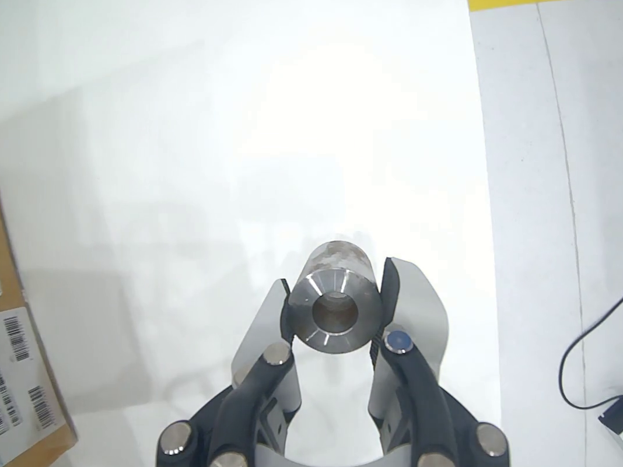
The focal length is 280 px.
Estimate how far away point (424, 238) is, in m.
0.182
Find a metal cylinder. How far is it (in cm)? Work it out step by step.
Pixel: (334, 300)
Opposite edges: (289, 308), (377, 288)
Span in the image = √((377 − 289)² + (308 − 288)²) = 90 px
Real span ≈ 3.3 cm
Depth = focal length × real span ÷ span in the image = 280 × 3.3 ÷ 90 = 10.3 cm
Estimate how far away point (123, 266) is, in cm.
19.1
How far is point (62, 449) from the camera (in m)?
0.206
